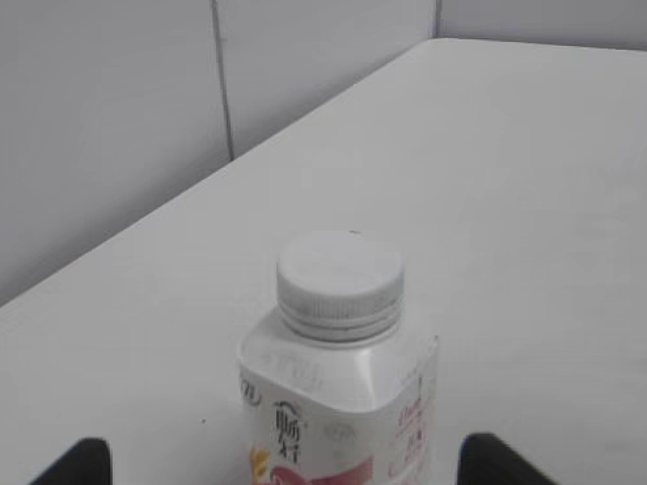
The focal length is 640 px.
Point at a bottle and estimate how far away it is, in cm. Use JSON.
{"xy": [342, 460], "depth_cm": 19.7}
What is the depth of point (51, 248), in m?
0.467
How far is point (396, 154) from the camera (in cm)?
55.2
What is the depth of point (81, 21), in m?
0.433
